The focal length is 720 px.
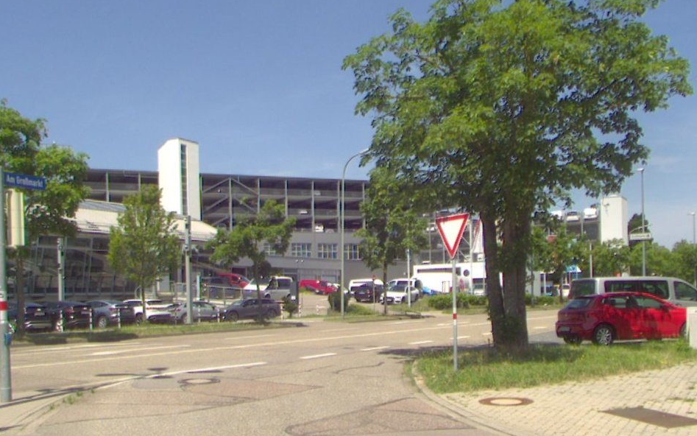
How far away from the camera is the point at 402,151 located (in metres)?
15.3

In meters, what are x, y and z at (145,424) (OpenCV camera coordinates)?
(-2.55, 2.48, 8.70)

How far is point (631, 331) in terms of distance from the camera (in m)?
19.6

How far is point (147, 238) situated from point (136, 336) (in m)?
9.99

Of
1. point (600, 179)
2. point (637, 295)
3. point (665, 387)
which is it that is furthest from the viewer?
point (637, 295)

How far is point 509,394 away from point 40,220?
69.7 ft

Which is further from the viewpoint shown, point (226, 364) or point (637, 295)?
point (637, 295)

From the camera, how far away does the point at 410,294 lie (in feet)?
188

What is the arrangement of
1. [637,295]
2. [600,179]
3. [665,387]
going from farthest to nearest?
[637,295], [600,179], [665,387]

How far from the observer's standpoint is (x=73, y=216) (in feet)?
87.0

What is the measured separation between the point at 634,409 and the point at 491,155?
790 cm

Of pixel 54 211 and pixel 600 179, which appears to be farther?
pixel 54 211

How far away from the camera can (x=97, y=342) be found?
956 inches

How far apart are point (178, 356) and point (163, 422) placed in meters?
10.6

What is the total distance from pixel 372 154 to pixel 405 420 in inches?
378

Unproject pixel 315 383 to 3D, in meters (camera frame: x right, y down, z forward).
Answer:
(-0.62, 2.94, 13.14)

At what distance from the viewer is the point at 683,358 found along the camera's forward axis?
602 inches

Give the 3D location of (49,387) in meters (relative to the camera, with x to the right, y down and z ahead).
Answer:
(-5.36, 2.90, 12.42)

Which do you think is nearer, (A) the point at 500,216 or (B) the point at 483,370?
(B) the point at 483,370

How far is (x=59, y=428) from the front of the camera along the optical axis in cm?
848

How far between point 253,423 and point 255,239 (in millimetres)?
25290

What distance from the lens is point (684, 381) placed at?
39.3 feet

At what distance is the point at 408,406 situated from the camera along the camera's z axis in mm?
10415
